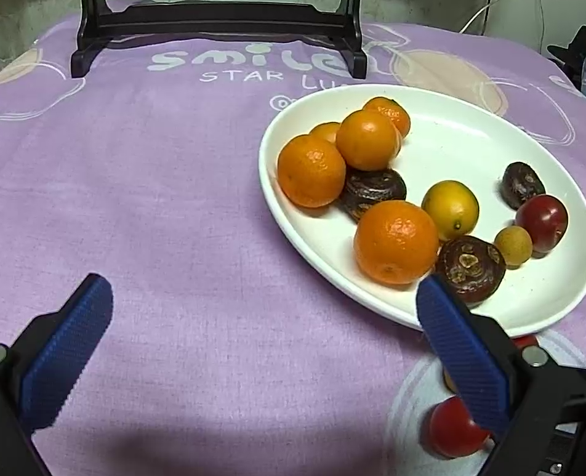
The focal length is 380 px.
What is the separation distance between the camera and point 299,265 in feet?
0.716

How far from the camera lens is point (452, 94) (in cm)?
39.7

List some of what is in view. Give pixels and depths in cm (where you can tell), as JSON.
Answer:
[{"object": "purple tablecloth", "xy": [140, 178], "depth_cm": 25.1}, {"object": "plate", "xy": [300, 233]}, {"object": "round painted screen", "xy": [226, 24], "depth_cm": 41.5}]

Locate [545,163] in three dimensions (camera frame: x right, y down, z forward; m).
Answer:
(0.222, -0.053, 0.274)

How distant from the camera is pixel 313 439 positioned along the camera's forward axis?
6.06 inches

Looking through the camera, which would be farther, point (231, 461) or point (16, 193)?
point (16, 193)

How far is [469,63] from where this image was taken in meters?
0.452

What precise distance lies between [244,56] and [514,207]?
0.333m

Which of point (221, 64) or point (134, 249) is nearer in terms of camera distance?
point (134, 249)

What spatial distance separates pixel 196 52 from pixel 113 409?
15.99 inches

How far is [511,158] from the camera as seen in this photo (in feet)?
0.971

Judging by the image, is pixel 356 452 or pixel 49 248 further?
pixel 49 248

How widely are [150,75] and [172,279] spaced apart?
0.262m

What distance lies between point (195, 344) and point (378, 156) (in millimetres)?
147

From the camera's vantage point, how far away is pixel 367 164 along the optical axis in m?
0.222

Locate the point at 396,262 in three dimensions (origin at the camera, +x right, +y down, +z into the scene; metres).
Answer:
(0.051, 0.013, 0.183)

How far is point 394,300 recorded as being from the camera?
199 mm

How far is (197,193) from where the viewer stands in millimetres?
249
